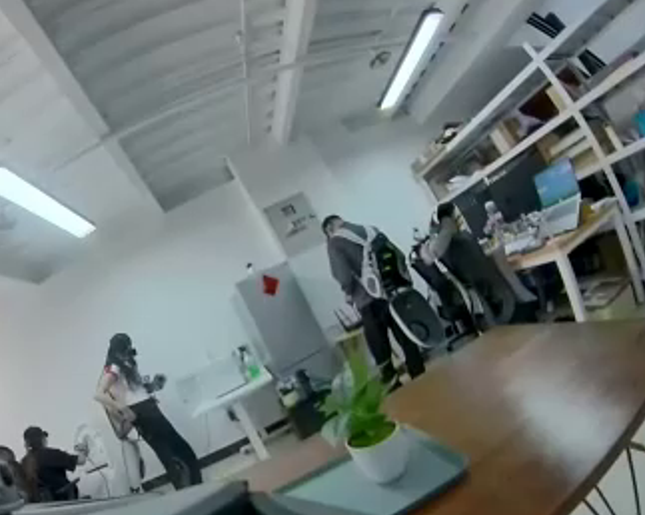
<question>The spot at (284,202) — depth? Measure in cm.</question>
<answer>about 314 centimeters</answer>
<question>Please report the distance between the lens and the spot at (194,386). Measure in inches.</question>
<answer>about 81 inches</answer>
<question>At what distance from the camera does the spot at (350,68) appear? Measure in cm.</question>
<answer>about 303 centimeters</answer>
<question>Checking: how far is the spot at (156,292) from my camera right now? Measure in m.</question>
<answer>about 2.76 meters</answer>
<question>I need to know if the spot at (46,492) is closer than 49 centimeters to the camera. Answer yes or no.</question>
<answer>no</answer>
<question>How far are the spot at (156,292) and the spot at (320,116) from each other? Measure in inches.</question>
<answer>about 107 inches</answer>
